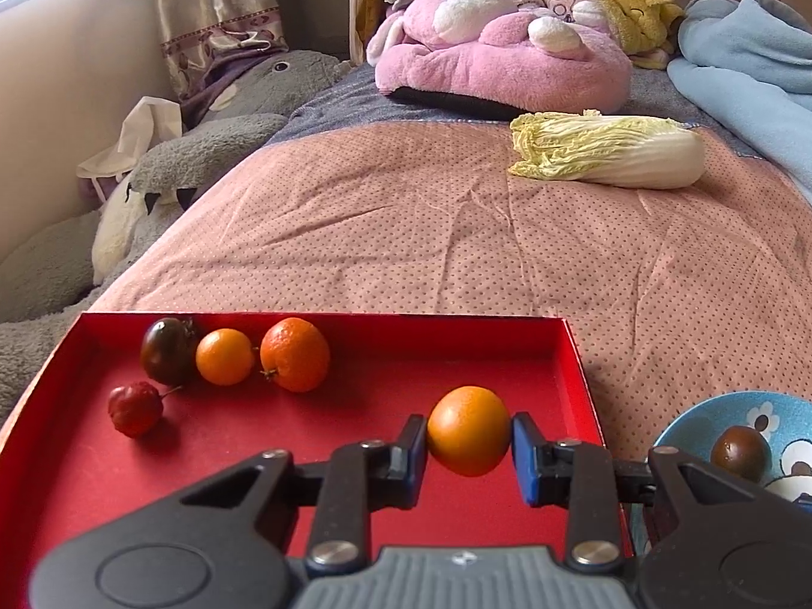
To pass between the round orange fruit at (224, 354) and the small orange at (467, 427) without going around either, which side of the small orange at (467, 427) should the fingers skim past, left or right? left
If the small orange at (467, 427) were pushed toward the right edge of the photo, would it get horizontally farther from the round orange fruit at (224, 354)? yes
